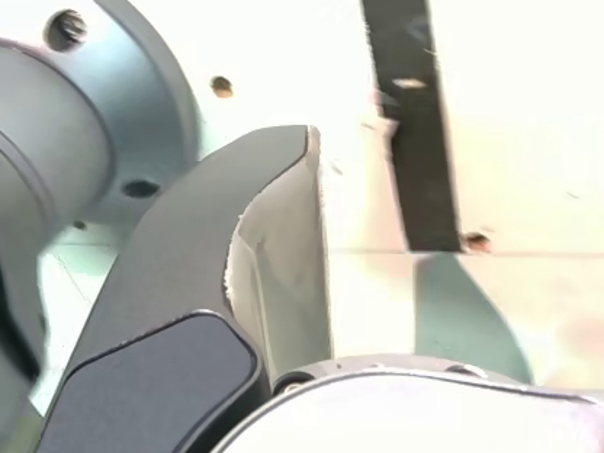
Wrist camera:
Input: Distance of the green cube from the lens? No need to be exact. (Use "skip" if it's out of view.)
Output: skip
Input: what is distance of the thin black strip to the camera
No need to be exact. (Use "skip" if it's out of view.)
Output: About 17 centimetres.
